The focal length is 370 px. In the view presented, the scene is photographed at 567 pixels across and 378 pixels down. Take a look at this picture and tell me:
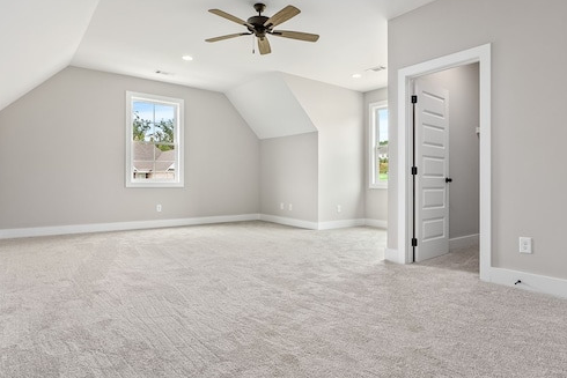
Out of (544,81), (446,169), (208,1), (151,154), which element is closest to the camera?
(544,81)

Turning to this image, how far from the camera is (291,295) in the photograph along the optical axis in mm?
2986

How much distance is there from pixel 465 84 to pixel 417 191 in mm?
2249

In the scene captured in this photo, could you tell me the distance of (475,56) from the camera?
3383mm

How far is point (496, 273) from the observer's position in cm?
325

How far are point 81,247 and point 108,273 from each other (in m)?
1.59

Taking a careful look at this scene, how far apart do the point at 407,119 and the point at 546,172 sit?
4.80ft

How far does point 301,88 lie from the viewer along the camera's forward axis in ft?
21.8

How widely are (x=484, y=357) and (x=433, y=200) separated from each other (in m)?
2.70

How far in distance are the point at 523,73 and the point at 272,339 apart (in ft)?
9.60

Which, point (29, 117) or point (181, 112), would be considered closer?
point (29, 117)

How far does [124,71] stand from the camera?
6.49 meters

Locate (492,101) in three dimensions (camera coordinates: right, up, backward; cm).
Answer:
(188, 79, -328)

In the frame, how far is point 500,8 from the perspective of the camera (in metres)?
3.22

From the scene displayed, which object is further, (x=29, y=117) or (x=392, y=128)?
(x=29, y=117)

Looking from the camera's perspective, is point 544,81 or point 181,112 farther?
point 181,112

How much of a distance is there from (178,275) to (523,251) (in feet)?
10.3

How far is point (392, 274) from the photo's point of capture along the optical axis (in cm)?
360

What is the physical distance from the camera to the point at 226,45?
5136 millimetres

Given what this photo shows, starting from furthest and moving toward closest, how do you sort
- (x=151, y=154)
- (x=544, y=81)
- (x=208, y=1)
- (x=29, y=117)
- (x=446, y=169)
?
(x=151, y=154) > (x=29, y=117) > (x=446, y=169) > (x=208, y=1) > (x=544, y=81)

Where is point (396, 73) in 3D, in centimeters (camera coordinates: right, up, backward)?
(126, 129, -409)

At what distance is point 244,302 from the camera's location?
9.30ft

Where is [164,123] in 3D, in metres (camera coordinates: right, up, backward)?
(-2.32, 1.29, -7.34)
